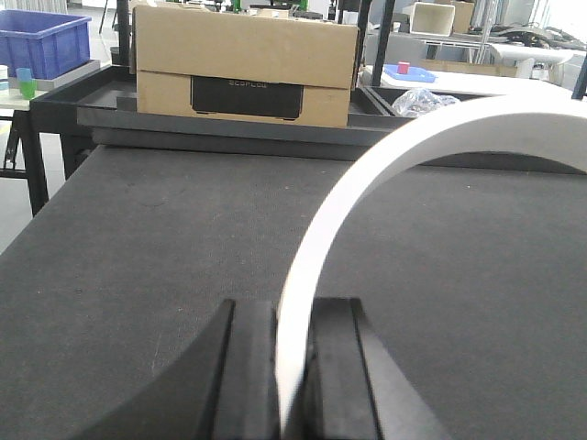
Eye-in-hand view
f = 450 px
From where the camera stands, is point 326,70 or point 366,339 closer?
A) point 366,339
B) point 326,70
A)
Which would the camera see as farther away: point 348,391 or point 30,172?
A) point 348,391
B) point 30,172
B)
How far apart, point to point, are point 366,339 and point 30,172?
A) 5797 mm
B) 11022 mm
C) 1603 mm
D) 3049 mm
C)
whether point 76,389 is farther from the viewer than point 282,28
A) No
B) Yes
A)
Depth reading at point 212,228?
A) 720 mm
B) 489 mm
A)
